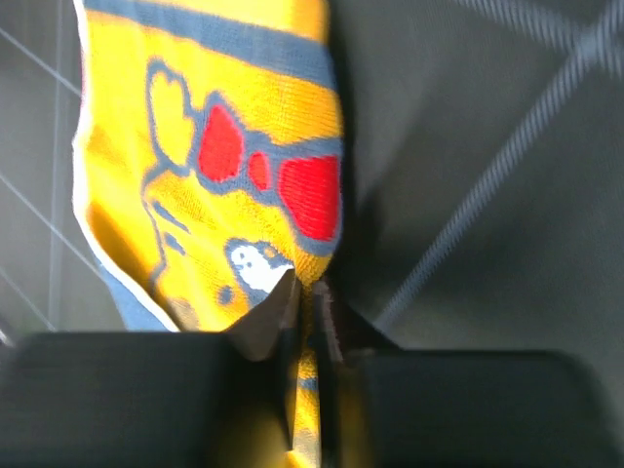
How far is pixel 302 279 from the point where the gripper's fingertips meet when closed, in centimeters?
1.9

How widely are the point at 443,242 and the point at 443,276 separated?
12 mm

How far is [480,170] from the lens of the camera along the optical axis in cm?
10.9

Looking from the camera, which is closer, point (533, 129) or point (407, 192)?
point (533, 129)

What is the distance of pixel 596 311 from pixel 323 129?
9.4cm

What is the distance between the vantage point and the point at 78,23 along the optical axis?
181mm

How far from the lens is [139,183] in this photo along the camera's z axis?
0.598 feet

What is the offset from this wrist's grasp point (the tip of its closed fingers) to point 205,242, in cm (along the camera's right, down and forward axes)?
(-4.4, -1.4, 1.6)

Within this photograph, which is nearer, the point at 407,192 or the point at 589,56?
the point at 589,56

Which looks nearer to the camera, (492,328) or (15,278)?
(492,328)

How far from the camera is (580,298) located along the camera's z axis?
0.106 m

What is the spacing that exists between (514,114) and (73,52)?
0.668 feet

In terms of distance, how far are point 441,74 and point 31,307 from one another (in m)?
0.371

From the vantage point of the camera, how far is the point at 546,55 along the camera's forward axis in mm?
93

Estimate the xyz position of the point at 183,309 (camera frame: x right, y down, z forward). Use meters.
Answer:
(-0.066, 0.038, 0.193)

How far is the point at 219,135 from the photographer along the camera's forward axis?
14.3 centimetres

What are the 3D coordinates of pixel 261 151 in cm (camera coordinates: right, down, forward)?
(-1.8, -2.8, 13.2)

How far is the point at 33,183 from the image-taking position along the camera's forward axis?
0.254 metres

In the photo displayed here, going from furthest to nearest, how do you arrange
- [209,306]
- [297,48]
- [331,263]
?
[209,306]
[331,263]
[297,48]

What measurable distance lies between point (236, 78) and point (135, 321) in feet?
0.507

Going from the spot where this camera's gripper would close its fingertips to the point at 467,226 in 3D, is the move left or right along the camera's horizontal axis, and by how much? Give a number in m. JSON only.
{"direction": "right", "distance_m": 0.050}

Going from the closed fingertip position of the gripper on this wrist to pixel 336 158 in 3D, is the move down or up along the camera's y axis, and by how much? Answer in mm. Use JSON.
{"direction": "up", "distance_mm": 42}

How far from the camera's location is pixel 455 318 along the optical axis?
4.99 inches

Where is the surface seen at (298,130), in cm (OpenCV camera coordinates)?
(-0.5, -3.3, 12.2)

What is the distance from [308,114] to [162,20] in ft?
0.251

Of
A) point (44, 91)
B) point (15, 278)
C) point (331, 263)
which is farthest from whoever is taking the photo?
point (15, 278)

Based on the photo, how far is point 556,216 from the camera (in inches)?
4.05
